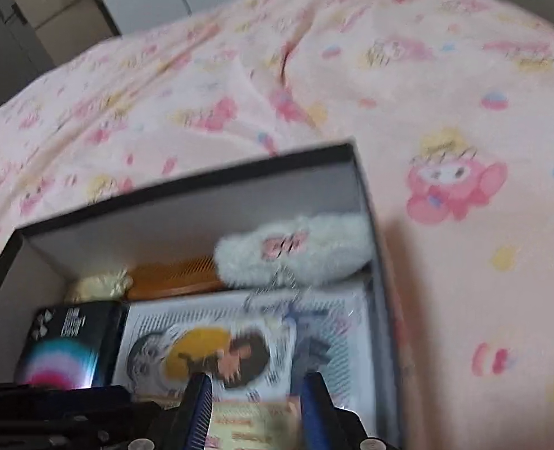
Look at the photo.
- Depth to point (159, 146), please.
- Around 42.9cm
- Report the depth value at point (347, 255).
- Around 19.5cm
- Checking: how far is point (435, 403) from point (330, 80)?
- Around 36.3cm
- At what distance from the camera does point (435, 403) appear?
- Around 15.6cm
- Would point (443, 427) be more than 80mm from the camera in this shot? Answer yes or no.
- Yes
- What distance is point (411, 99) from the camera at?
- Around 31.5cm
